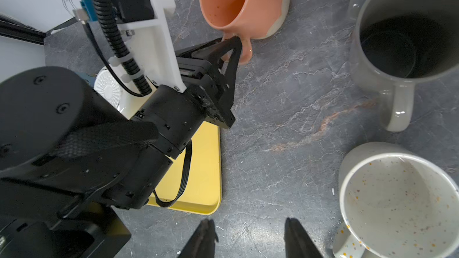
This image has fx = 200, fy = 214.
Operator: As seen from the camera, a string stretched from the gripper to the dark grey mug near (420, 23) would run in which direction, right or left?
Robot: Right.
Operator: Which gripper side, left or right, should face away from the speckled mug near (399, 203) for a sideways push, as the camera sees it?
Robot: Left.
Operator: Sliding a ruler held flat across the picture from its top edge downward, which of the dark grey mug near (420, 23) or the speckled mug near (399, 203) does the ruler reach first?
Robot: The dark grey mug.
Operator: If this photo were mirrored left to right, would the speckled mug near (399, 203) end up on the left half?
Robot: Yes.
